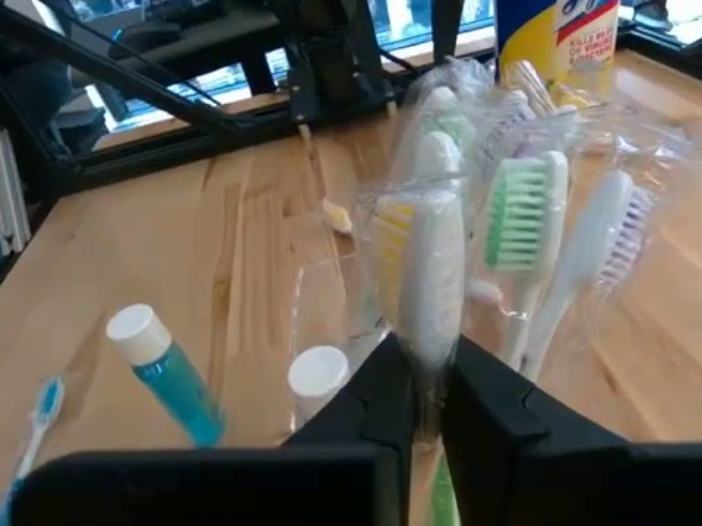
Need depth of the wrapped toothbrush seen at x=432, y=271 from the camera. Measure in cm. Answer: About 8.6 cm
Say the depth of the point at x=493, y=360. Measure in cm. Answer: About 8.4 cm
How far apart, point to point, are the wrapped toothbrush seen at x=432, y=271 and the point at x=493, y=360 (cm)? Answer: About 2.0 cm
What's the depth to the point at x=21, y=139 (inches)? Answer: About 21.1 in
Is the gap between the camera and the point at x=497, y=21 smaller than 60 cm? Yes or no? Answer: Yes
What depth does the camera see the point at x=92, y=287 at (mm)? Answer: About 419 mm
